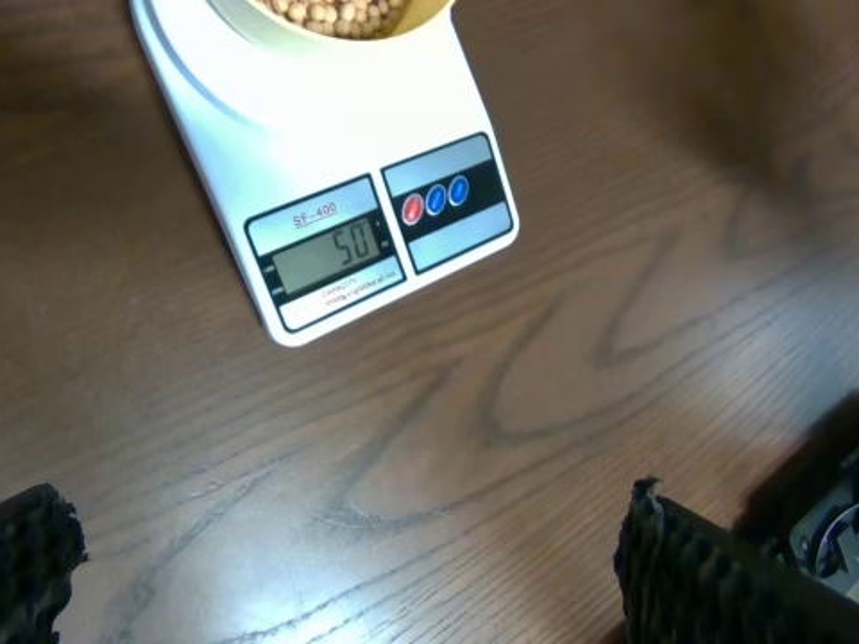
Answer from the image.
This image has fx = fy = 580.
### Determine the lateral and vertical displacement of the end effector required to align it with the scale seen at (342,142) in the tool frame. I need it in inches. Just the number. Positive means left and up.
[+0.2, +1.1]

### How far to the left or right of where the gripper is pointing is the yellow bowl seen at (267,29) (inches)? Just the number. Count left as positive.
+1.2

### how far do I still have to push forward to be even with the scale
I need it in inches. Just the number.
8.3

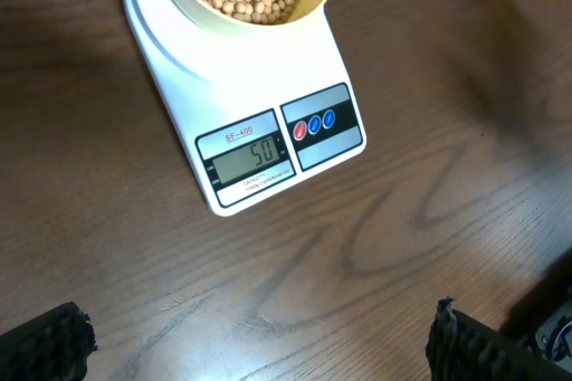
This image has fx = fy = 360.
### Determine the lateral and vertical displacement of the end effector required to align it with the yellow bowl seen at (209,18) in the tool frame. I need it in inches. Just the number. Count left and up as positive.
[+1.2, +3.0]

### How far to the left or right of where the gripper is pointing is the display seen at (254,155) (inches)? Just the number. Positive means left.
+0.3

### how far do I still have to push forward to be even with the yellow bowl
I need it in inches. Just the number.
6.5

